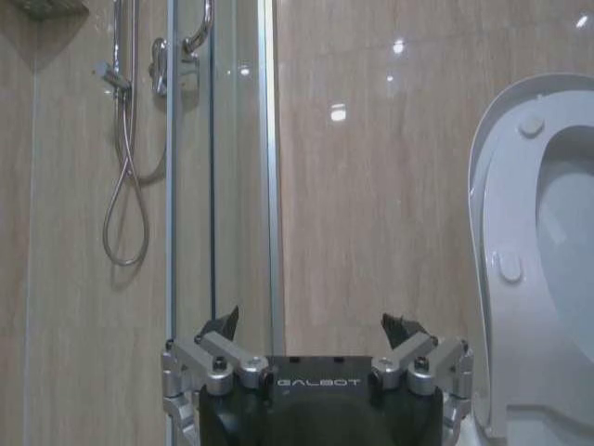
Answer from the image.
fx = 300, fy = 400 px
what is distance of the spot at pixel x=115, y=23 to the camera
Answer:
96 cm.
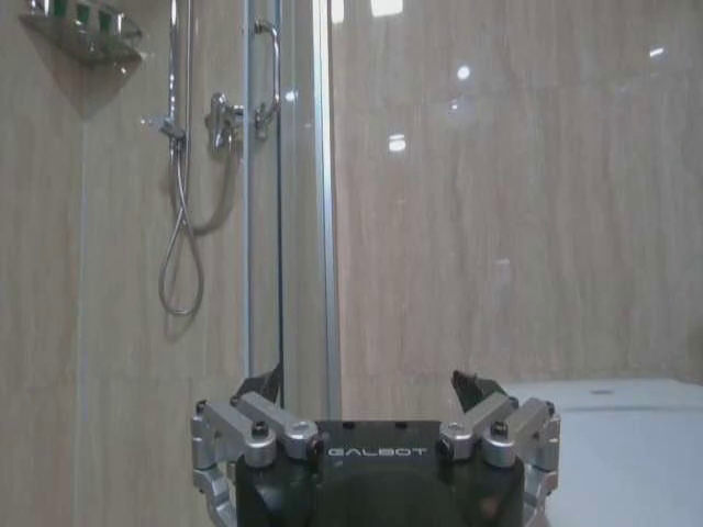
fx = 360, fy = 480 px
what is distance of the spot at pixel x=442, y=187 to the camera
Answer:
106 cm.
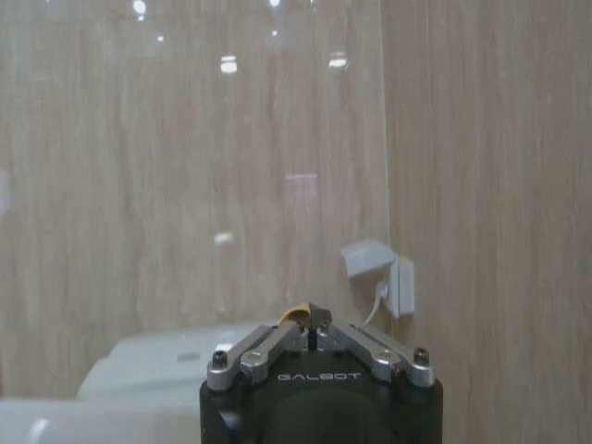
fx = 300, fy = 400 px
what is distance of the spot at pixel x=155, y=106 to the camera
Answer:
80 cm.
